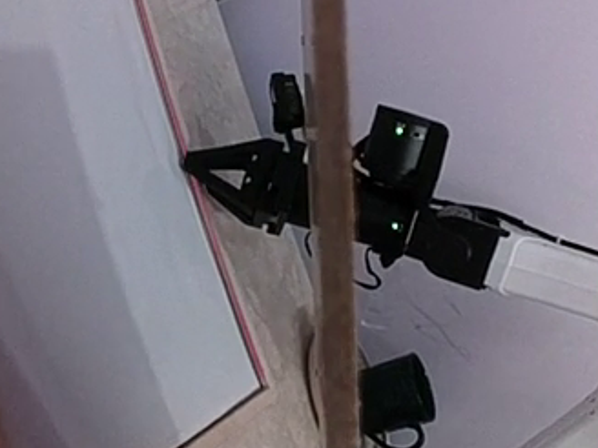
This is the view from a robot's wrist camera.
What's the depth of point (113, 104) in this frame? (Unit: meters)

0.515 m.

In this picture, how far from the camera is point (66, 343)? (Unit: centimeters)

36.8 cm.

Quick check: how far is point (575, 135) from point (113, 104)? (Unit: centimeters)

58.4 cm.

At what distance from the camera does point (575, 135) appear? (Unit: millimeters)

788 mm.

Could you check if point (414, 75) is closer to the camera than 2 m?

Yes.

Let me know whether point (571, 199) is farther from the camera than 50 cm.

Yes.

